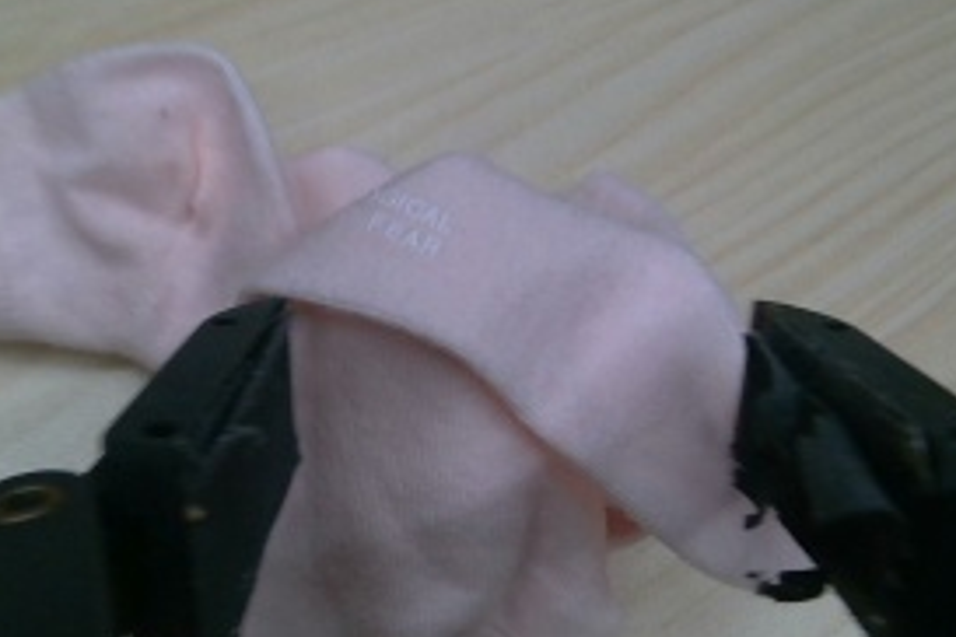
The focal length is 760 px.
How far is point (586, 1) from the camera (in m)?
0.20
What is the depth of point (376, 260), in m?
0.10
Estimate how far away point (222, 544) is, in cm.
7.2
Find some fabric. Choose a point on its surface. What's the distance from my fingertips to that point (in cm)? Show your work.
Where the fingertips would meet: pixel (516, 365), depth ≈ 11.4 cm
Fabric: pixel (520, 351), depth ≈ 9.3 cm
Ahead = object depth - fingertip depth = 9.3 - 11.4 = -2.1 cm
Right of the fingertips ≈ -0.1 cm
Down from the fingertips ≈ -0.3 cm
Distance = √(ahead² + right² + down²) = √((-2.1)² + (-0.1)² + (-0.3)²) = 2.1 cm
